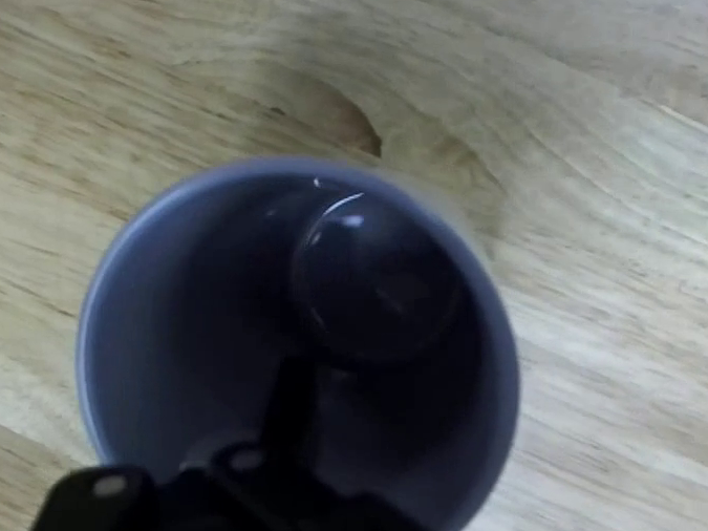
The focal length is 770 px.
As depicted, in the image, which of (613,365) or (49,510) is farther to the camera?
(613,365)

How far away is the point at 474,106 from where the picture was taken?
0.823 ft

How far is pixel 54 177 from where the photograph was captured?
28.1 cm

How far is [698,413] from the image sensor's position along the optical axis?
25.4 cm

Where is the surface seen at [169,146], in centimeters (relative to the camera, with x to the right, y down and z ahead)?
(-6.4, -4.1, 27.1)

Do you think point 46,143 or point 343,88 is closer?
point 343,88

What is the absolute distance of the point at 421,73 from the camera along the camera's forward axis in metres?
0.252

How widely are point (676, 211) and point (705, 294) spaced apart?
29 millimetres

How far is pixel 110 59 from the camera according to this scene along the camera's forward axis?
0.270 meters

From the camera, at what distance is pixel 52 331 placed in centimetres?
29.2

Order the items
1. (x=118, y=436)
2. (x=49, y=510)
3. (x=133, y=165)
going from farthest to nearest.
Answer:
(x=133, y=165)
(x=118, y=436)
(x=49, y=510)

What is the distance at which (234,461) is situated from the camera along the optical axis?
0.114 meters

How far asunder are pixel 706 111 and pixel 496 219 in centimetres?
7.3

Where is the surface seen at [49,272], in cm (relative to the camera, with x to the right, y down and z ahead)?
(-11.1, 0.3, 28.7)

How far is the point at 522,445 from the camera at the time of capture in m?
0.267

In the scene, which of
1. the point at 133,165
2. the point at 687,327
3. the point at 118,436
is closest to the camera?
the point at 118,436

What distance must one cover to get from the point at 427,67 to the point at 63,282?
0.153 meters

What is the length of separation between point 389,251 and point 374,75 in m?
0.058

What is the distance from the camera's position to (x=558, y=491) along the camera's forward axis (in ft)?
0.878

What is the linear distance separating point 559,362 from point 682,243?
0.056 meters

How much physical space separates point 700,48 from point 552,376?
11.5 cm

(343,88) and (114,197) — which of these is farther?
(114,197)

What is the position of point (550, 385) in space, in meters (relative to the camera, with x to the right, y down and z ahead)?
(0.068, 0.042, 0.262)
